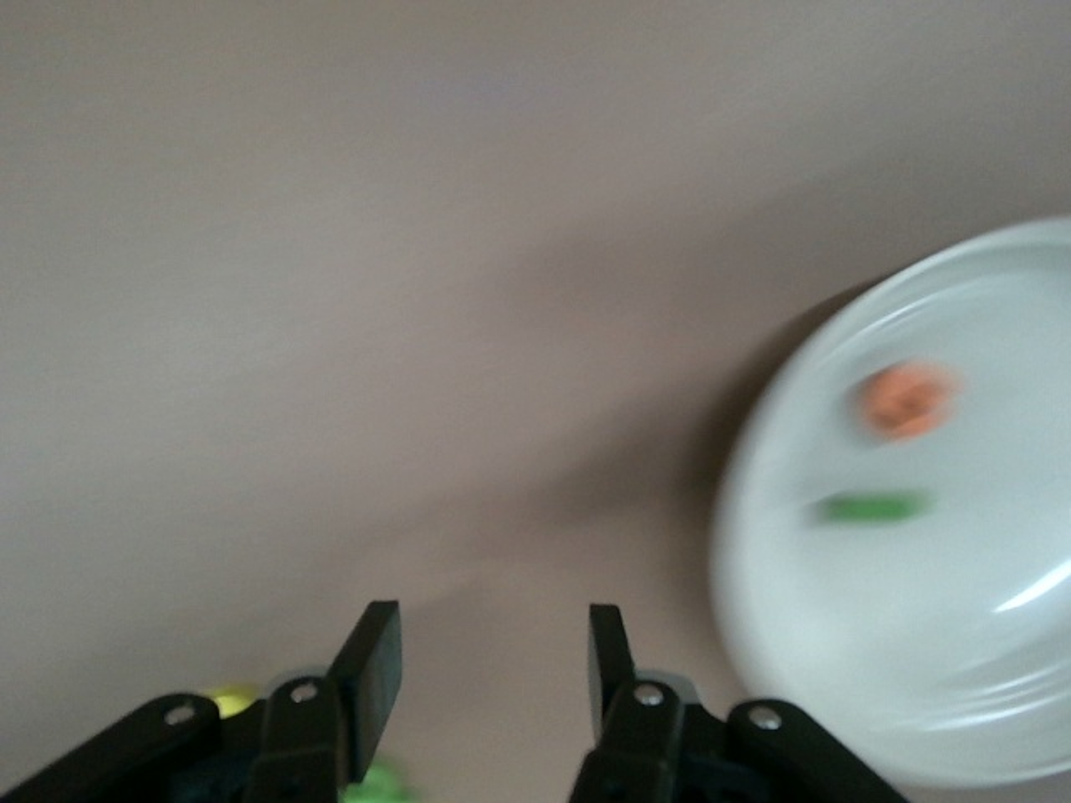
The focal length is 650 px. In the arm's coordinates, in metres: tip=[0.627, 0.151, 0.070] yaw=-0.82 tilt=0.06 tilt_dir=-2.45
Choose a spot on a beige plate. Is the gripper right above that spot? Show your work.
Beige plate: pixel (1006, 670)
Spot straight below the gripper: (508, 530)
Offset right in the image ≈ 0.191 m
Offset up in the image ≈ -0.061 m
Image right, in the arm's axes = (cos(yaw), sin(yaw)) = (cos(-0.82), sin(-0.82)) = (0.682, -0.731)
Image up, in the arm's axes = (-sin(yaw), cos(yaw)) = (0.731, 0.682)
Move = offset right × image right + offset up × image up = 0.191 × (0.682, -0.731) + (-0.061) × (0.731, 0.682) = (0.086, -0.181) m
Target = tip + move = (0.627, 0.151) + (0.086, -0.181) = (0.713, -0.030) m
Distance to move = √(0.086² + (-0.181)²) = 0.200 m
Lined up (within 0.02 m)? 0.200 ≥ 0.02, so no
